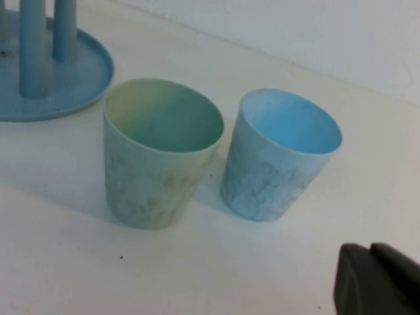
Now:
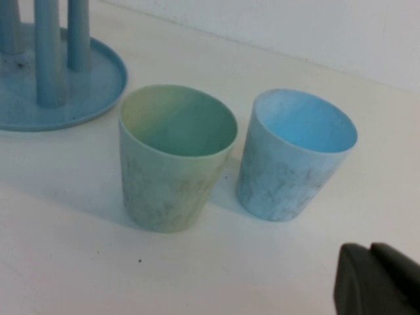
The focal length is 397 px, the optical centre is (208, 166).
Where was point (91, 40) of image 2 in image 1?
[77, 31]
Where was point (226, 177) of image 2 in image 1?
[210, 175]
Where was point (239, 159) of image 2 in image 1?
[224, 157]
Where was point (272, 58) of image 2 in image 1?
[260, 57]
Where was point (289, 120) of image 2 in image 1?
[275, 120]
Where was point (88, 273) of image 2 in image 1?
[67, 269]
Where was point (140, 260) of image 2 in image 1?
[120, 257]
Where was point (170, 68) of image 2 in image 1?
[158, 63]
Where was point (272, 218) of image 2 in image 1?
[255, 218]
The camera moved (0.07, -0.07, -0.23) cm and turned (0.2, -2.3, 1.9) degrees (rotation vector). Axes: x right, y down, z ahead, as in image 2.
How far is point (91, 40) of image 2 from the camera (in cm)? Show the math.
Same point in image 1: (77, 31)
Lens distortion: small
With the camera's turn undone = (77, 31) rotated by (-0.2, 2.3, -1.9) degrees = (90, 38)
Shift in y = 38 - 40 = -2 px, too small to triangulate
Estimated depth ≈ 45.6 cm
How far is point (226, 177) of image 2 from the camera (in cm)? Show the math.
Same point in image 1: (210, 175)
Lens distortion: small
With the camera's turn undone = (210, 175) rotated by (-0.2, 2.3, -1.9) degrees = (226, 176)
Shift in y = 176 - 177 = -1 px, too small to triangulate
Estimated depth ≈ 35.3 cm
